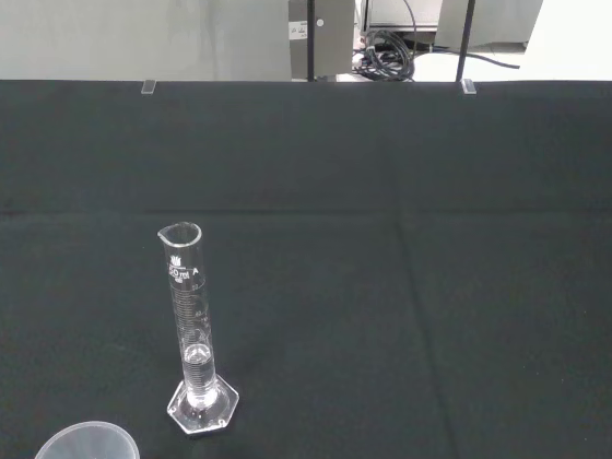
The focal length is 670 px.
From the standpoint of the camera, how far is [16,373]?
608 millimetres

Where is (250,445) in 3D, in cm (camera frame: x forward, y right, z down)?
(55.7, -4.6, 18.1)

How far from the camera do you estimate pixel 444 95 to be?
103.5 centimetres

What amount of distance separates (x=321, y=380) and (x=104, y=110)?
0.56 metres

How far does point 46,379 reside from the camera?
60.3 centimetres

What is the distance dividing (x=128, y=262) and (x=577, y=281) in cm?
48.4

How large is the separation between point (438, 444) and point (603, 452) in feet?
0.45

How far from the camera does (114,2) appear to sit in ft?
5.72

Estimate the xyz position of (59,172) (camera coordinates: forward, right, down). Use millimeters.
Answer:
(850, -312, -73)

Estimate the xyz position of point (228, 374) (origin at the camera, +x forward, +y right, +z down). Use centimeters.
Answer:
(61.3, -7.1, 13.4)

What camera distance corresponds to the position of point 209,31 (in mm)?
1852

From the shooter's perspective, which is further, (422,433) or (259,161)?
(259,161)

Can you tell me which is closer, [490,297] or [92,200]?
[490,297]

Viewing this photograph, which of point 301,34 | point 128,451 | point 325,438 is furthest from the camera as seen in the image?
point 301,34

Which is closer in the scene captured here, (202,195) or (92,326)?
(92,326)

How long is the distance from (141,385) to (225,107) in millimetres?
503

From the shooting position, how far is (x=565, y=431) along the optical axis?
578 mm

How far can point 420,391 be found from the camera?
0.60m

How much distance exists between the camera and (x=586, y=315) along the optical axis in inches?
26.93

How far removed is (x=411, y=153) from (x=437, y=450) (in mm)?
455

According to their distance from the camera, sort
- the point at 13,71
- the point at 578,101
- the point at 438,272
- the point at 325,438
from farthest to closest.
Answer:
the point at 13,71 → the point at 578,101 → the point at 438,272 → the point at 325,438

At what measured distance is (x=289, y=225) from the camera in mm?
780

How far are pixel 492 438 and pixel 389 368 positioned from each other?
0.11 metres
